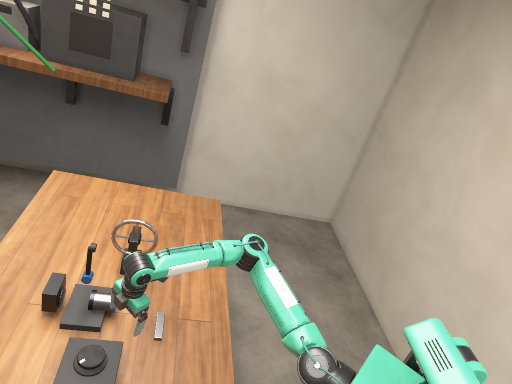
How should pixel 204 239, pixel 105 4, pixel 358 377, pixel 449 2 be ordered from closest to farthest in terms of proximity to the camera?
pixel 358 377, pixel 204 239, pixel 105 4, pixel 449 2

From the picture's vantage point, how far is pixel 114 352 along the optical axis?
4.266 ft

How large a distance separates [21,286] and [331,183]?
10.069 ft

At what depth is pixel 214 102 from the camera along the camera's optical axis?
339.0cm

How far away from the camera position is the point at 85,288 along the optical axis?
150.9cm

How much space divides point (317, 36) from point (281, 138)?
0.96m

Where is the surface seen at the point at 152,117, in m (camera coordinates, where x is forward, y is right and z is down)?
(3.088, -0.846, -0.609)

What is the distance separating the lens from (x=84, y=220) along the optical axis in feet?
6.25

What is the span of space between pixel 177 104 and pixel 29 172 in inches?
62.32

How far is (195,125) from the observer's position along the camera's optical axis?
3478mm

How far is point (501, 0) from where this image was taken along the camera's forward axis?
8.034ft

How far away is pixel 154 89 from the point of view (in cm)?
263.6

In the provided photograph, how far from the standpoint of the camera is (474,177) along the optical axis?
94.32 inches

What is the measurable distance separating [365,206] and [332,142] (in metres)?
0.70

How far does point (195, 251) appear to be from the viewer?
110.5 centimetres

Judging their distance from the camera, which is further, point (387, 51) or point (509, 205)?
point (387, 51)

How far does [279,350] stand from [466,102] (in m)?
2.11

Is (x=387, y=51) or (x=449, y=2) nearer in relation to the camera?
(x=449, y=2)

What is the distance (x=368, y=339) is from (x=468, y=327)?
2.644 feet

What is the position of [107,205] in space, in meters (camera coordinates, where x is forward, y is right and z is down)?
(2.065, -0.812, 0.074)

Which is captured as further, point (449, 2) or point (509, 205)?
point (449, 2)

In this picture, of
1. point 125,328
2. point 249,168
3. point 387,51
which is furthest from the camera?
point 249,168

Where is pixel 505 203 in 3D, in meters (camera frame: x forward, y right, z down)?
(2.148, 1.418, 0.065)
